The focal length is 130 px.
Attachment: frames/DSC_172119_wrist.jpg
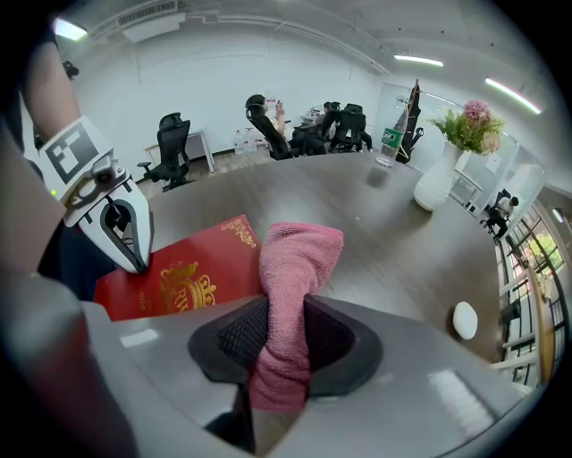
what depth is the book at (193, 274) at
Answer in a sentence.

The photo places the book at (193, 274) at a depth of 12.3 cm.

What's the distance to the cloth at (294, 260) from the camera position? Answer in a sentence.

The cloth at (294, 260) sits 10.5 cm from the camera.

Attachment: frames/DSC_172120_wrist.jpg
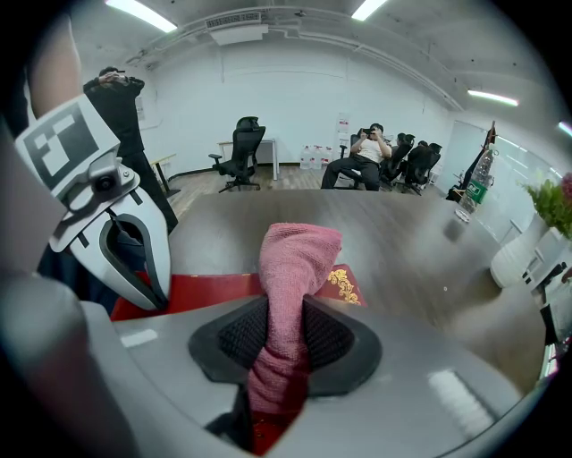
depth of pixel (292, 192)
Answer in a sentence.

Pixel (292, 192) lies at roughly 36.5 cm from the camera.

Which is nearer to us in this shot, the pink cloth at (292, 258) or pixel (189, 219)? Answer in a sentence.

Looking at the pink cloth at (292, 258) and pixel (189, 219), the camera sits closer to the pink cloth at (292, 258).

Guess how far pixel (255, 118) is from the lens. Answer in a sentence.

The camera is separated from pixel (255, 118) by 129.2 cm.

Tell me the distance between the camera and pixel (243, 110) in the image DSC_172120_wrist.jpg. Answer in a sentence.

In camera coordinates, pixel (243, 110) in the image DSC_172120_wrist.jpg has a depth of 216.9 cm.

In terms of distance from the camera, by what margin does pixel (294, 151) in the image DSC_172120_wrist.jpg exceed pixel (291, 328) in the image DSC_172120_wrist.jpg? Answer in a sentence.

The difference in camera distance, pixel (294, 151) in the image DSC_172120_wrist.jpg minus pixel (291, 328) in the image DSC_172120_wrist.jpg, is 268.3 cm.

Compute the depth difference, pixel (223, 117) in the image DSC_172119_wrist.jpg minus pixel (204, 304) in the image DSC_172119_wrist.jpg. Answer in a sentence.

The depth of pixel (223, 117) in the image DSC_172119_wrist.jpg minus the depth of pixel (204, 304) in the image DSC_172119_wrist.jpg comes out to 201.6 cm.

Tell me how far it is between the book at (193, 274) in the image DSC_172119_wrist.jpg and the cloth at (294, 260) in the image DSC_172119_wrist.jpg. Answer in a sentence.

The vector from the book at (193, 274) in the image DSC_172119_wrist.jpg to the cloth at (294, 260) in the image DSC_172119_wrist.jpg has a length of 10.9 cm.

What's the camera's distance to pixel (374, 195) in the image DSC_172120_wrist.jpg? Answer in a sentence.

The range from the camera to pixel (374, 195) in the image DSC_172120_wrist.jpg is 37.1 cm.

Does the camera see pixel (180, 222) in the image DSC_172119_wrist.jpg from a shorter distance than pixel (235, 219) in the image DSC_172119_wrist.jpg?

No.

